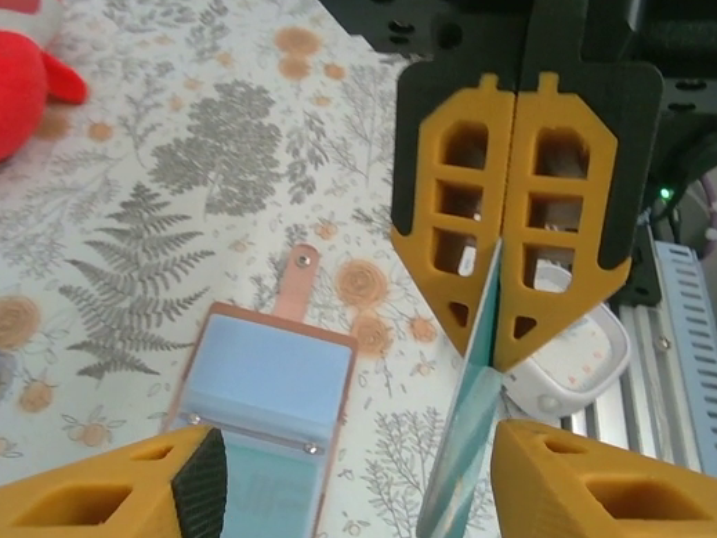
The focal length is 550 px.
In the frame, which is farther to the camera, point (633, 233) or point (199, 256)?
point (199, 256)

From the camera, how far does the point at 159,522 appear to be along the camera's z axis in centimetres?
6.8

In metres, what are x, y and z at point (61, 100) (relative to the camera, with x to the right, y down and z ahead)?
(-0.252, -0.143, 0.448)

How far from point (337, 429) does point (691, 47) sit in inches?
11.09

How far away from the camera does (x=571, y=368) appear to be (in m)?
0.357

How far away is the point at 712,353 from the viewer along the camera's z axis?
0.417 metres

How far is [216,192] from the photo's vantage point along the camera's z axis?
0.424 metres

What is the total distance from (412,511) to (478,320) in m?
0.254

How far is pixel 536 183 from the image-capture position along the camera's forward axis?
0.367 ft

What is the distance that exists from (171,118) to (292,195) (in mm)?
130

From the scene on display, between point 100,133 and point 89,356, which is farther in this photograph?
point 100,133

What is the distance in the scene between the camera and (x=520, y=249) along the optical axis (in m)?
0.117

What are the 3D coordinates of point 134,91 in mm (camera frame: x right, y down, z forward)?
(-197, -156, 467)

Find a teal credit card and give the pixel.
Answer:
[466, 466]

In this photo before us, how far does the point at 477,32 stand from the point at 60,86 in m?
0.438

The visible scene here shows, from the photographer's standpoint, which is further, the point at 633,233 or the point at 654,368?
the point at 654,368

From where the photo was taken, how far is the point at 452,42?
120 mm

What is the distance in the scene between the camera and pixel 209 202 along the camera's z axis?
41.8 centimetres
